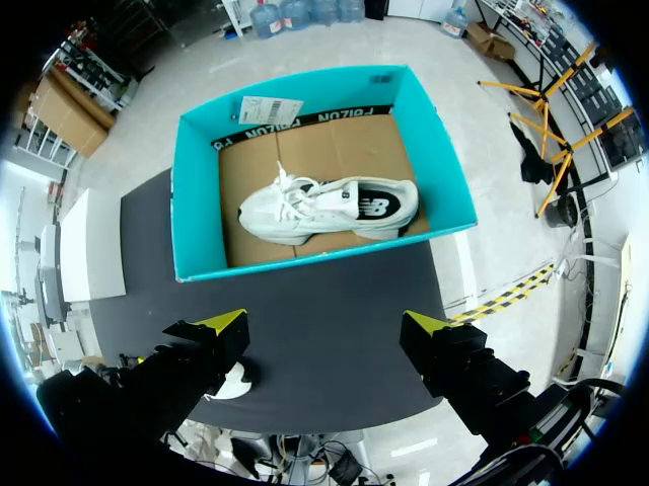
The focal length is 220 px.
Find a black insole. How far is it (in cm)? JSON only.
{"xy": [377, 205], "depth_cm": 33.9}
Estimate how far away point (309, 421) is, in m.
0.35
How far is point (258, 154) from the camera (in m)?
0.41
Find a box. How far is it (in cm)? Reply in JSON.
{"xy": [368, 120], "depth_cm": 39.8}
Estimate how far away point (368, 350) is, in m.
0.36
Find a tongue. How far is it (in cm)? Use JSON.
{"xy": [341, 199], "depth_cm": 28.1}
